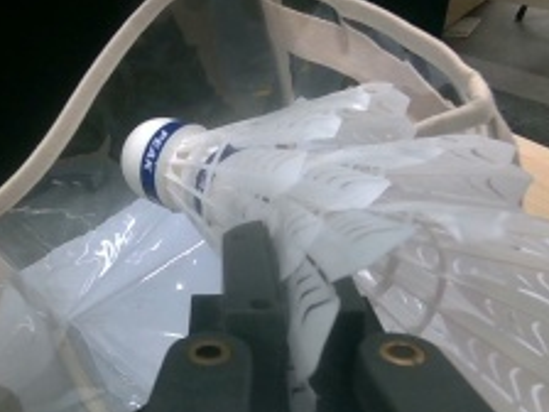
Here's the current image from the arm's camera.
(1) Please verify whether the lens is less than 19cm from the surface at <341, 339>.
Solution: Yes
